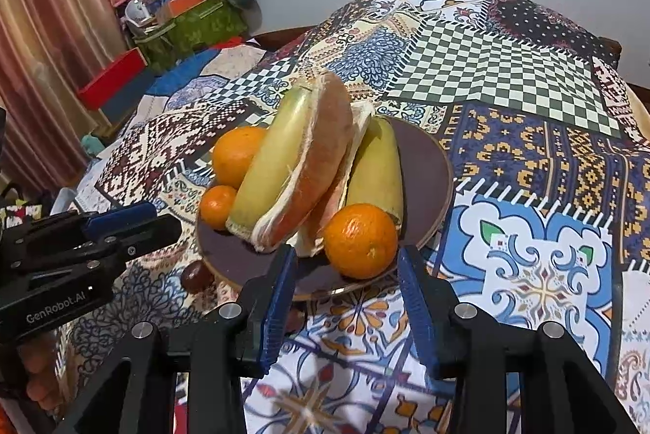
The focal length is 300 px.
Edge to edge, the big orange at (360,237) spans 3.6 centimeters.
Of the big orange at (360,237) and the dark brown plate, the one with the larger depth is the dark brown plate.
